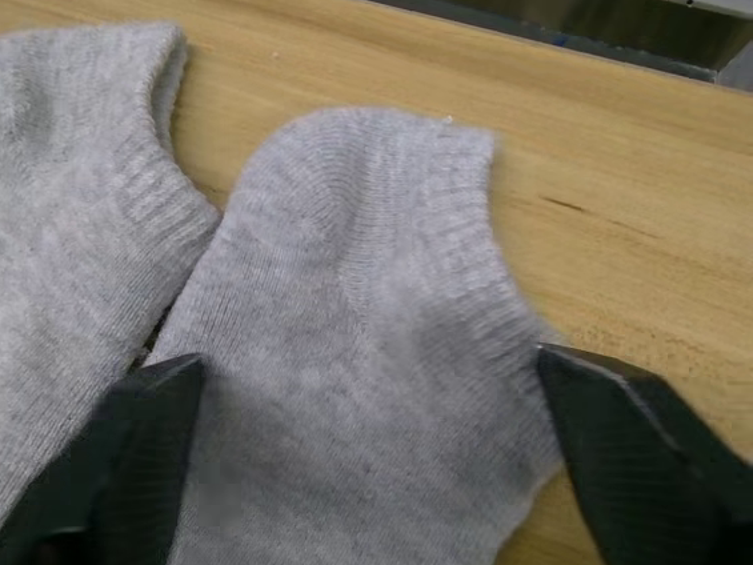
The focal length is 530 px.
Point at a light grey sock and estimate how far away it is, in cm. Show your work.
Location: (375, 447)
Opposite edges: (210, 372), (533, 369)
Span in pixels = √((533 − 210)² + (372 − 369)²) = 323 px
Physical span ≈ 6.2 cm
Depth = focal length × physical span ÷ span in pixels = 530 × 6.2 ÷ 323 = 10.2 cm
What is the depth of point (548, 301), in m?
0.120
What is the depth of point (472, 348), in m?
0.100
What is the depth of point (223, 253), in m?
0.113
